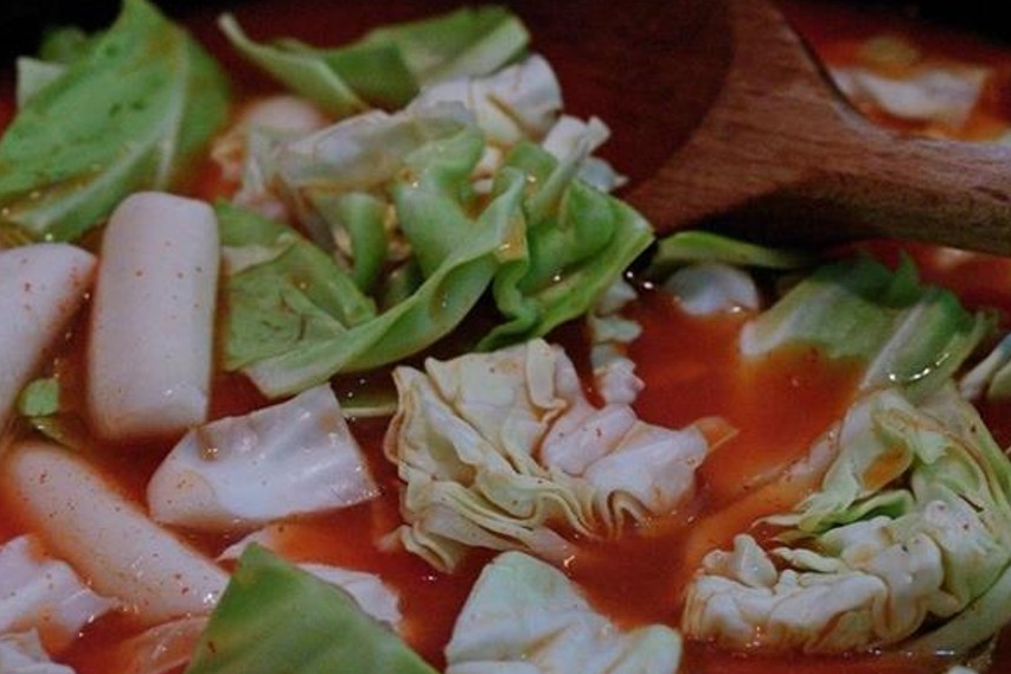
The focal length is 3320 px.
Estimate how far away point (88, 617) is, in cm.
49.3
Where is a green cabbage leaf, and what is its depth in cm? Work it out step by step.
Location: (424, 235)
Edges: (230, 301), (588, 171)
Size in pixels = sqrt((588 - 230)^2 + (301 - 171)^2) = 381 px
Physical size ≈ 6.3 cm
Distance = focal length * physical size / size in pixels = 3320 * 6.3 / 381 = 54.9 cm
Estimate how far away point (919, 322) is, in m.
0.541
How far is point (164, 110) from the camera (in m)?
0.589
